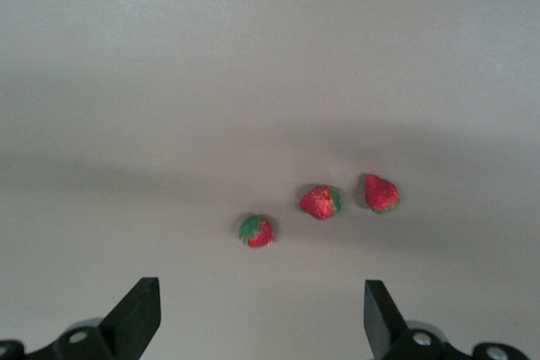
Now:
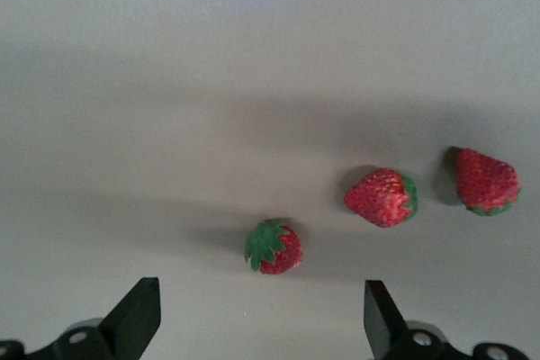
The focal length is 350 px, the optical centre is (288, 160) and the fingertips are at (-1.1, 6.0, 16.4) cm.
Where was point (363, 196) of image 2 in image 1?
[308, 202]
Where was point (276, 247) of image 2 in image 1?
[257, 231]
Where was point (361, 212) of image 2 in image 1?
[308, 211]
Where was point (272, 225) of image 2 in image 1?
[255, 218]
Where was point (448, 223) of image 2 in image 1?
[358, 217]
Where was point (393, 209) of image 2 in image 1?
[324, 209]
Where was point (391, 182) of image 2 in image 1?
[324, 193]
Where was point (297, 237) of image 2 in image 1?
[270, 225]
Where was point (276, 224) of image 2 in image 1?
[258, 217]
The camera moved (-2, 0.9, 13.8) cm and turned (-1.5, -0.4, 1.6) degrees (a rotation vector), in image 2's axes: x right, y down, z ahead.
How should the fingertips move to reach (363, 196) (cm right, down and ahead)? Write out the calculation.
In image 1: (308, 202)
Lens distortion: small
With the camera's turn undone = (308, 202) rotated by (1.5, 0.4, -1.6) degrees = (311, 192)
Parallax in x = 311 - 363 = -52 px
Pixels from centre = 311 - 288 = 23 px
Depth = (focal length × move right - pixels from centre × move ahead) / parallax = (350 × (-2) - 23 × 13.8) / (-52) = (-700 - 317.4) / (-52) = -1017.4 / (-52) = 19.6 cm
Right of the camera = (x - centre x) × depth / focal length = (363 - 288) × 19.6 / 350 = 4.2 cm
Down from the camera = (y - centre y) × depth / focal length = (196 - 160) × 19.6 / 350 = 2.0 cm
Offset = (right, down, depth) - fingertips = (4.2, 2.0, 19.6) - (-1.1, 6.0, 16.4) = (5.3, -4.0, 3.2) cm
Between the fingers? no
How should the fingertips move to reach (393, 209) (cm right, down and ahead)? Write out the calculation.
In image 1: (324, 209)
Lens distortion: small
With the camera's turn undone = (324, 209) rotated by (1.5, 0.4, -1.6) degrees = (328, 199)
Parallax in x = 328 - 393 = -65 px
Pixels from centre = 328 - 288 = 40 px
Depth = (focal length × move right - pixels from centre × move ahead) / parallax = (350 × (-2) - 40 × 13.8) / (-65) = (-700 - 552) / (-65) = -1252 / (-65) = 19.3 cm
Right of the camera = (x - centre x) × depth / focal length = (393 - 288) × 19.3 / 350 = 5.8 cm
Down from the camera = (y - centre y) × depth / focal length = (209 - 160) × 19.3 / 350 = 2.7 cm
Offset = (right, down, depth) - fingertips = (5.8, 2.7, 19.3) - (-1.1, 6.0, 16.4) = (6.9, -3.3, 2.9) cm
Between the fingers? no
